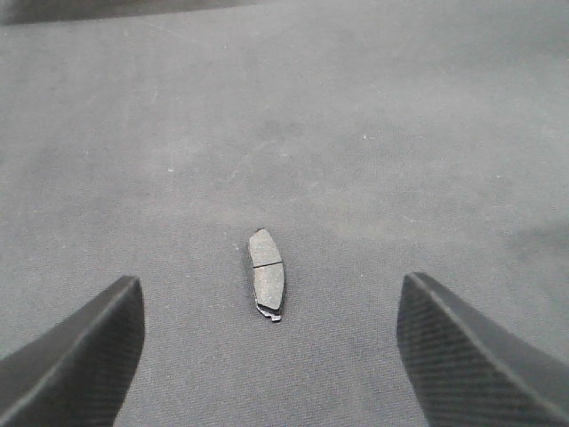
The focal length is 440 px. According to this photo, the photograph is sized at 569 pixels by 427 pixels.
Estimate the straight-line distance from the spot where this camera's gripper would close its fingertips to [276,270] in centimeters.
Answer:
36.0

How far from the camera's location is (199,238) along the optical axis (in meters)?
0.523

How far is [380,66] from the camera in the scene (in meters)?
0.736

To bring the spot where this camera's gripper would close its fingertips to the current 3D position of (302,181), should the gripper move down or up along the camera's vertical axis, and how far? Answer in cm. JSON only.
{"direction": "up", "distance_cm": 4.5}

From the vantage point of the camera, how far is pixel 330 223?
530mm

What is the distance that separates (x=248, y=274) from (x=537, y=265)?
317 millimetres

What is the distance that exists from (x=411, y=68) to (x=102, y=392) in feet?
2.424

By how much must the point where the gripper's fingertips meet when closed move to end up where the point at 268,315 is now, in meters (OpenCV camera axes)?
(-0.006, 0.096, 0.335)

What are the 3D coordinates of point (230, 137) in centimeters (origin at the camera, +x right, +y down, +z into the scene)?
(-6.3, -8.1, 63.4)

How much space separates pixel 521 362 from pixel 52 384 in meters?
0.079

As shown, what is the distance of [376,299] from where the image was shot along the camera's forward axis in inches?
18.37

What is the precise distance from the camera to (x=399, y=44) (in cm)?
77.6

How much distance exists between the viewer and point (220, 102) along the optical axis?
0.686m

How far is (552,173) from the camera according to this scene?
570 millimetres

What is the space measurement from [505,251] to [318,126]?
29.2 cm

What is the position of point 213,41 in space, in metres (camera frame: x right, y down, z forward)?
(-0.110, -0.275, 0.800)

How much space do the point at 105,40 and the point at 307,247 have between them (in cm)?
57.6

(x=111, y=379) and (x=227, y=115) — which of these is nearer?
(x=111, y=379)

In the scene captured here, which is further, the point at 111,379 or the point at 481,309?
the point at 481,309

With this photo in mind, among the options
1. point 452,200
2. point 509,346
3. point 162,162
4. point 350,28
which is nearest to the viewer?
point 509,346

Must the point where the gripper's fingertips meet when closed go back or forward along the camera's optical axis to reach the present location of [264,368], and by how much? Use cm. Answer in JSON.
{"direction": "forward", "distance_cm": 30.5}

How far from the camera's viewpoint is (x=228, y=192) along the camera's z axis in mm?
567

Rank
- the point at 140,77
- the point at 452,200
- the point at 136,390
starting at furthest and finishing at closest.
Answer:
the point at 140,77 > the point at 452,200 > the point at 136,390

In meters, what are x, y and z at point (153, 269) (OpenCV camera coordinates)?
(-0.137, 0.086, 0.498)

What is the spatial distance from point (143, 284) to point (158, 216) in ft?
0.500

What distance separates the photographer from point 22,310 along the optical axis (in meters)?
0.469

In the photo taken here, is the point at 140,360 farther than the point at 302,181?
No
